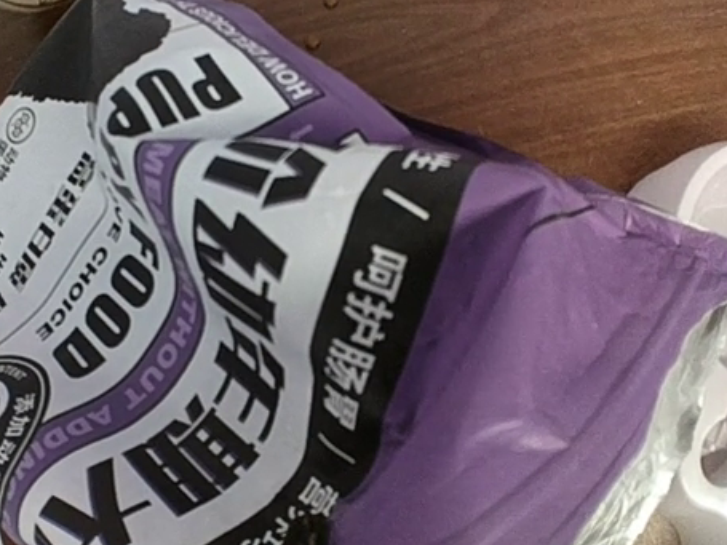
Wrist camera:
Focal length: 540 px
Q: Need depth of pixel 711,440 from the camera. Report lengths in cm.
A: 23.1 centimetres.
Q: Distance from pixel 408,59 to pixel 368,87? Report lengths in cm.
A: 3.0 centimetres.
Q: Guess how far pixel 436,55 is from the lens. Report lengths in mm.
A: 303 millimetres.
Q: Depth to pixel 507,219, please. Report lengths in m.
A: 0.087 metres.
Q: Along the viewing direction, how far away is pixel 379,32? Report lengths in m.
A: 0.308 metres.
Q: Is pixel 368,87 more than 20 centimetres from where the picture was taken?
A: Yes.
